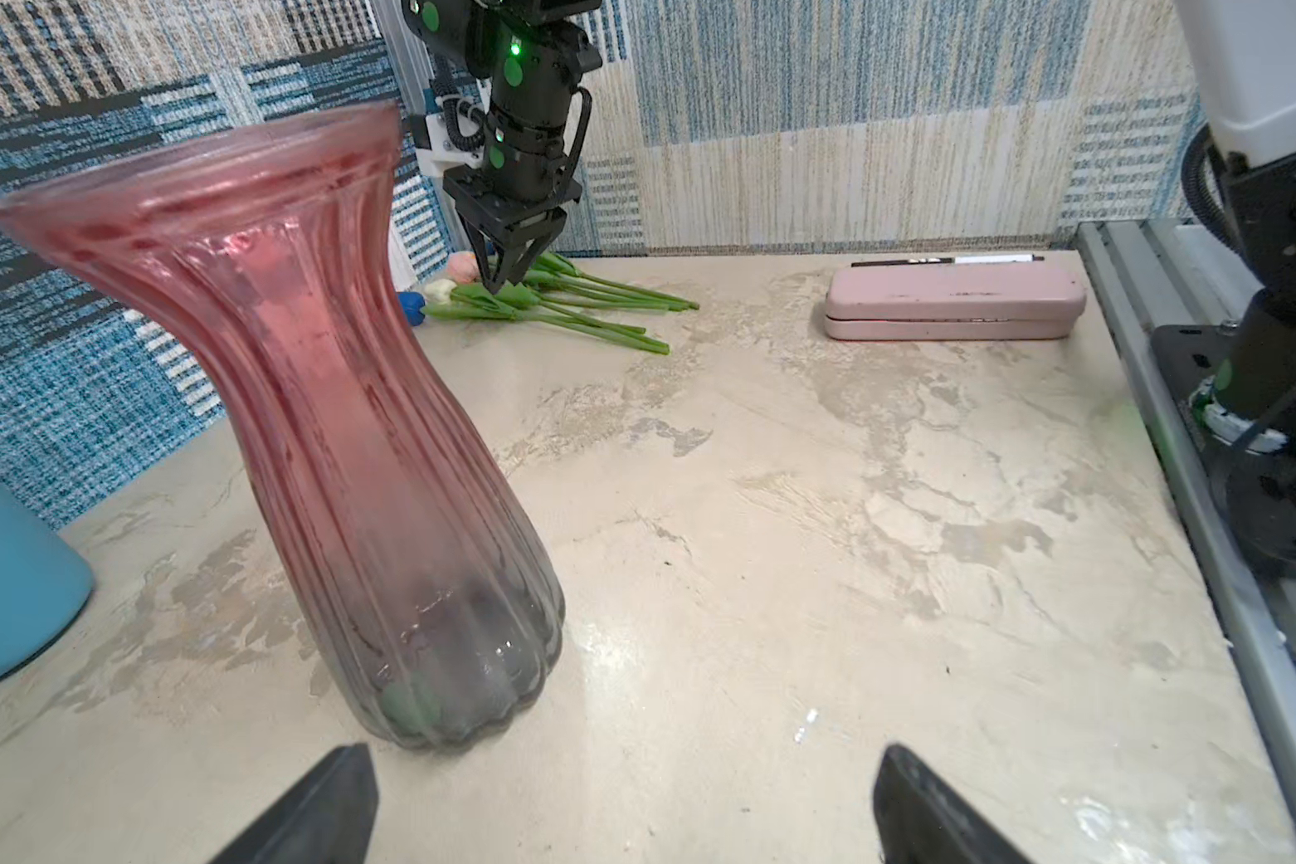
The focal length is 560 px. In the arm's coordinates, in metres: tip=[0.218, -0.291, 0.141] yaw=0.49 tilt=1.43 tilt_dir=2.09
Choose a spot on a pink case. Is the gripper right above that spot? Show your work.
Pink case: at (889, 300)
Where the gripper would land: below the picture
Offset right in the picture ≈ 0.196 m
Offset up in the picture ≈ 0.358 m
Picture right, in the arm's axes = (cos(yaw), sin(yaw)) = (cos(0.49), sin(0.49)) = (0.882, 0.471)
Picture up, in the arm's axes = (-sin(yaw), cos(yaw)) = (-0.471, 0.882)
Move = offset right · picture right + offset up · picture up = 0.196 · (0.882, 0.471) + 0.358 · (-0.471, 0.882) = (0.004, 0.408) m
Target = tip + move = (0.218, -0.291) + (0.004, 0.408) = (0.222, 0.117) m
Distance to move = √(0.004² + 0.408²) = 0.408 m
Lined up (within 0.02 m)? 0.408 ≥ 0.02, so no
